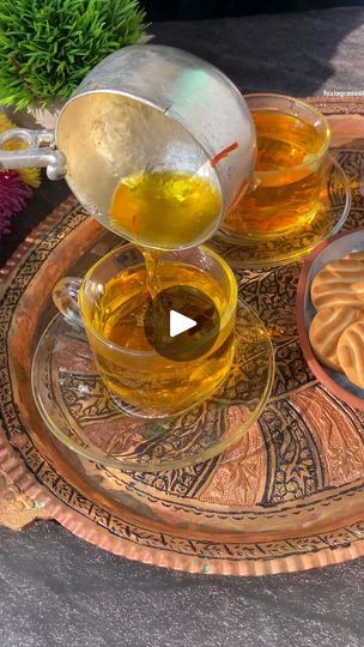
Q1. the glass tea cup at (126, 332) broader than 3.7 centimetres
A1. Yes

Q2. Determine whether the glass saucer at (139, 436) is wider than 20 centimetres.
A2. No

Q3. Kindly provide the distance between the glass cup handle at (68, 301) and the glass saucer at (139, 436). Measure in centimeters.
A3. About 8.9 centimetres

